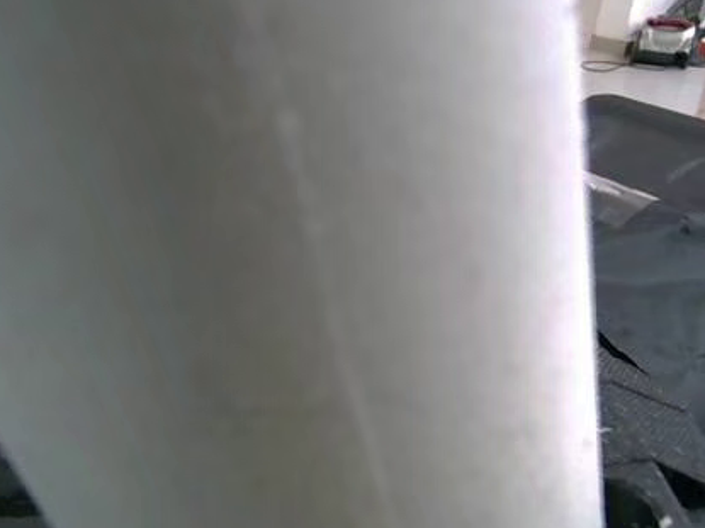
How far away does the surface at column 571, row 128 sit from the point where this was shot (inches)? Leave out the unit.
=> 2.1
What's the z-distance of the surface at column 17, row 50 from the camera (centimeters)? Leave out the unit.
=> 3.9
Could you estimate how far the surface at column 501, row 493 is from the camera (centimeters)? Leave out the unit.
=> 6.0
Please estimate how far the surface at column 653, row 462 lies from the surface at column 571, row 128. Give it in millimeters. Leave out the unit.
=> 37
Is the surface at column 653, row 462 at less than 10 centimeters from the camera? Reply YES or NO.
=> YES
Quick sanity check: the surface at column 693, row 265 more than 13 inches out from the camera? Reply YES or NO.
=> YES
